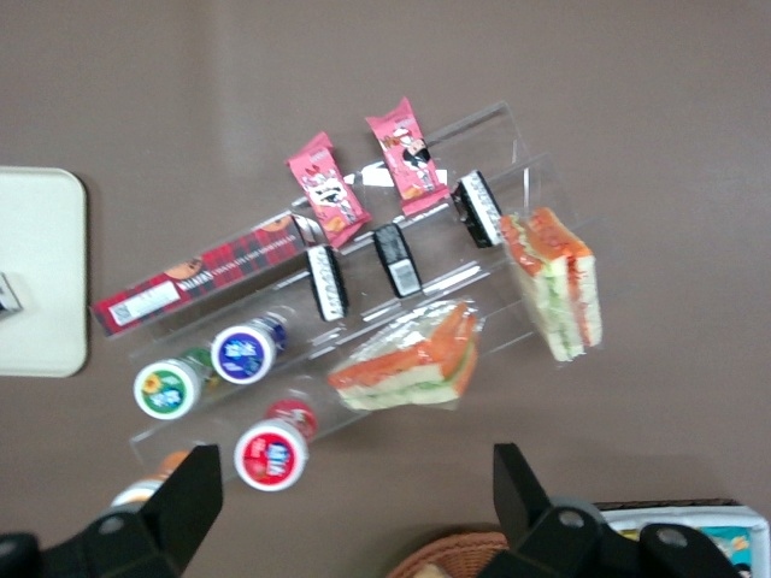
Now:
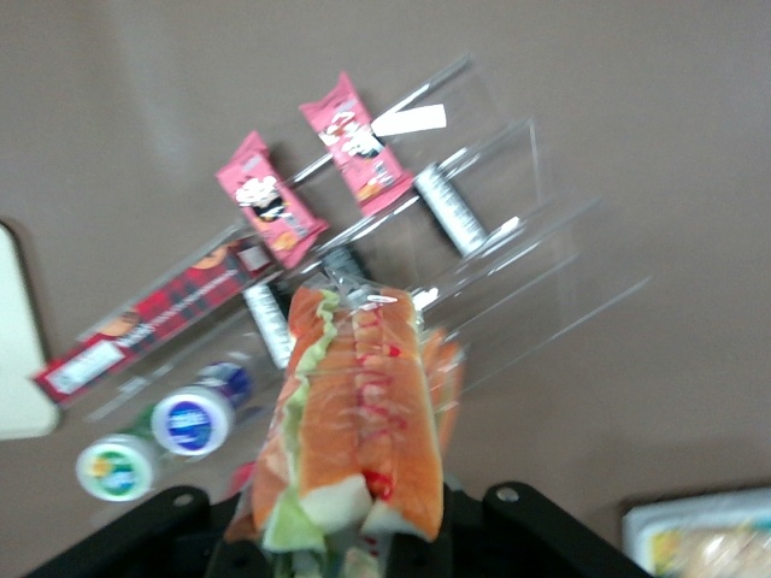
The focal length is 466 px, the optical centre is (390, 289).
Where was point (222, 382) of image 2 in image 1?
[270, 328]
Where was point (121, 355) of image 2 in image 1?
[178, 297]
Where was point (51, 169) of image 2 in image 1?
[135, 139]
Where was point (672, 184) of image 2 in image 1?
[654, 229]
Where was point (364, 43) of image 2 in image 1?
[421, 80]
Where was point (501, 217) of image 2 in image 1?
hidden
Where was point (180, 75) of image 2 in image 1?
[264, 80]
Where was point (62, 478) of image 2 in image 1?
[74, 422]
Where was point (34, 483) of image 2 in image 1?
[46, 423]
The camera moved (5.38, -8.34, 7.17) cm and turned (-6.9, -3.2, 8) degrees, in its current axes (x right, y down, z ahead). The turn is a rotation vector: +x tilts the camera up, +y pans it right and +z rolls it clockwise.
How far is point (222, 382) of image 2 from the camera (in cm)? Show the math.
Match in image 1: (270, 328)
Lens distortion: small
With the camera's turn undone = (270, 328) rotated by (6.9, 3.2, -8) degrees = (300, 286)
Shift in y = 286 − 382 = -96 px
Pixels from centre = 286 − 289 = -3 px
Depth = (focal length × move down − pixels from centre × move ahead) ÷ shift = (466 × (-8.34) − (-3) × 7.17) ÷ (-96) = (-3886.44 − (-21.51)) ÷ (-96) = -3864.93 ÷ (-96) = 40.3 cm
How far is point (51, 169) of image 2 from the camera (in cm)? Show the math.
Match in image 1: (135, 139)
Lens distortion: small
With the camera's turn undone = (135, 139) rotated by (6.9, 3.2, -8) degrees = (136, 117)
Shift in x = 136 − 51 = 85 px
Pixels from centre = 136 − 390 = -254 px
Depth = (focal length × move right − pixels from centre × move ahead) ÷ shift = (466 × 5.38 − (-254) × 7.17) ÷ 85 = (2507.08 − (-1821.18)) ÷ 85 = 4328.26 ÷ 85 = 50.9 cm
